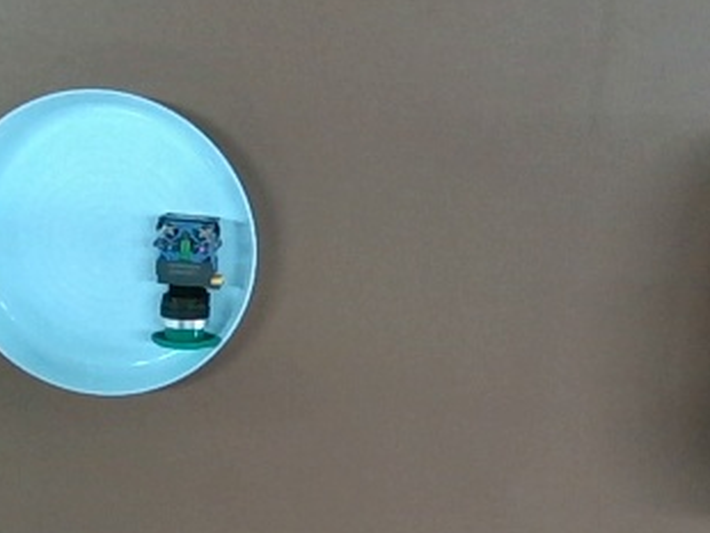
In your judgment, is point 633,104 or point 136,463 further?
point 136,463

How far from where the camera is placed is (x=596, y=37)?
520 mm

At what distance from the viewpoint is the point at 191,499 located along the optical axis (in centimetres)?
58.1

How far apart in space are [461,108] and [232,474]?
0.902 ft

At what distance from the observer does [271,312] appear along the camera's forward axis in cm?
55.6

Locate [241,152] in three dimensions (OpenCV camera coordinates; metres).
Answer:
(-0.068, -0.068, 0.536)

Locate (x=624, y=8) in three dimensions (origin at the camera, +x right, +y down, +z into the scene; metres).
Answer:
(0.156, -0.150, 0.517)

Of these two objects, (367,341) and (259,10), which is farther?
(367,341)

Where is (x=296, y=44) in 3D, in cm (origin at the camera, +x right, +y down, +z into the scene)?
(-3.4, -13.0, 52.3)

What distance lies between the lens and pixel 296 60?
52.5 cm

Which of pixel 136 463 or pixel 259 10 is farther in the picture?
pixel 136 463

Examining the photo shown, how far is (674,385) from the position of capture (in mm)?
561

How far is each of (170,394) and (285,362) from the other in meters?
0.077

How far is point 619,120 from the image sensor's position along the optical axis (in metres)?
0.529

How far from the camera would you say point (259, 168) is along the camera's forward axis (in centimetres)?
53.8

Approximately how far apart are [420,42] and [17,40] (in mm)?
236

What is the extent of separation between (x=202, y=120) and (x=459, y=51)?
0.157m

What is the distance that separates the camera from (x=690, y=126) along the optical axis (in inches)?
20.85

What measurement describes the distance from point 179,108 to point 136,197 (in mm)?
60

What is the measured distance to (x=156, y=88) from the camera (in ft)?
1.738

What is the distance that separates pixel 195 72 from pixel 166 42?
0.024 m
